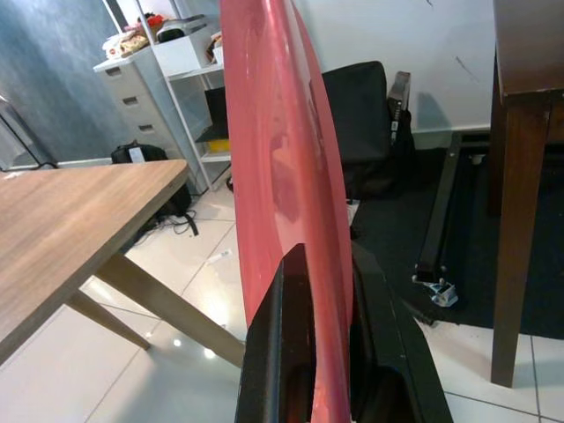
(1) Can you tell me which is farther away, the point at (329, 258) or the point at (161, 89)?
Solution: It's the point at (161, 89).
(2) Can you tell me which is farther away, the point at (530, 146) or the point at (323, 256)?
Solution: It's the point at (530, 146).
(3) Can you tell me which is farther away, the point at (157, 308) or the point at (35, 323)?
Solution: It's the point at (157, 308).
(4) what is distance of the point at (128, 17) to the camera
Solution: It's 161.2 centimeters away.
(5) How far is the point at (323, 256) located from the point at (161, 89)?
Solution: 160.3 centimeters or so.
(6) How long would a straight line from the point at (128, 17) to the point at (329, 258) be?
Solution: Looks like 191.1 centimeters.
